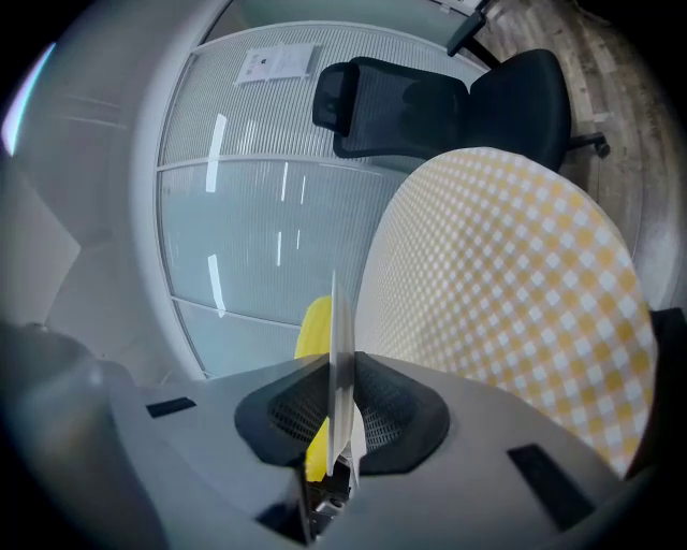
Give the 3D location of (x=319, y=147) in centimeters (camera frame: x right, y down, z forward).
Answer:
(-13.1, -66.7, 72.8)

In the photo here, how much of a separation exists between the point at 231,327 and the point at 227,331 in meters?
0.09

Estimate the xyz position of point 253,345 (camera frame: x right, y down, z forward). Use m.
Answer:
(-0.768, 0.611, 1.214)

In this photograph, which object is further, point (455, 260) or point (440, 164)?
point (440, 164)

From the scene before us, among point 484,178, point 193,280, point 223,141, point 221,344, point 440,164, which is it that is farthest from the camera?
point 221,344

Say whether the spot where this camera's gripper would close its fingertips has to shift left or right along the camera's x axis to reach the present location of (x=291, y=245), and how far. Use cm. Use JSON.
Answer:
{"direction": "left", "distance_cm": 30.3}

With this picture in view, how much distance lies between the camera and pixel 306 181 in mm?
793

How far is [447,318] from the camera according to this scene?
198 mm

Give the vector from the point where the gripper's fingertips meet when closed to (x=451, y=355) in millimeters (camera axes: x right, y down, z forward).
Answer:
(144, 51, 67)

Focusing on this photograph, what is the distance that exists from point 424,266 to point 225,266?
3.841 feet

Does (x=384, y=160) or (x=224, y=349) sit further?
(x=224, y=349)

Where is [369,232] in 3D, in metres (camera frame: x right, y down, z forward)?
(0.145, -0.233, 0.896)

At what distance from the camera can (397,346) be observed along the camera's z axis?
0.34 metres

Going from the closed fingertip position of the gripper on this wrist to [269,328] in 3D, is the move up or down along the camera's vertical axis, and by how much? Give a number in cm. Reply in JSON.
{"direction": "down", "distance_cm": 36.2}

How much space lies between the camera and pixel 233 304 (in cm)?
106.9

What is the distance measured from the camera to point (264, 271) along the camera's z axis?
38.49 inches

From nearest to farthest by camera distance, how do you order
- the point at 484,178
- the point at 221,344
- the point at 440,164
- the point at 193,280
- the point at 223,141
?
the point at 484,178 → the point at 440,164 → the point at 223,141 → the point at 193,280 → the point at 221,344

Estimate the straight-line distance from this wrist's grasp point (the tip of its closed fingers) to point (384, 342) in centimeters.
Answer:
36.4

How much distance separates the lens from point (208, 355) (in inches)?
51.22

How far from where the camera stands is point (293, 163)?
0.76 m

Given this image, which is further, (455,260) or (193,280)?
(193,280)

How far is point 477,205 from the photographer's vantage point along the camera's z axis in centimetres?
16.0

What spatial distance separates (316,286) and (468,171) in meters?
0.94

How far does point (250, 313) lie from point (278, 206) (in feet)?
2.59

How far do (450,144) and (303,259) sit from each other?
0.95 metres

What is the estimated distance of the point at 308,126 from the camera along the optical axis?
2.233ft

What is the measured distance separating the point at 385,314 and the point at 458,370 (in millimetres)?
298
